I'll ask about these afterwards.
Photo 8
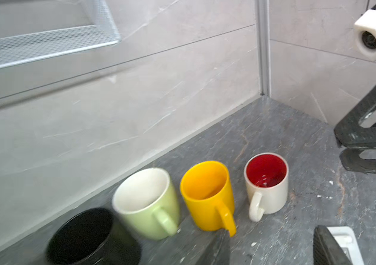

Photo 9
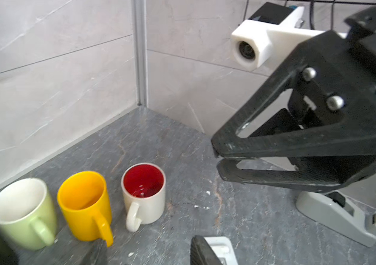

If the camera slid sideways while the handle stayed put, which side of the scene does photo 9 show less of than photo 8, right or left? Left
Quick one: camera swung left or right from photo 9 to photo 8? Left
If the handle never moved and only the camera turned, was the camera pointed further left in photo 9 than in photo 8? No
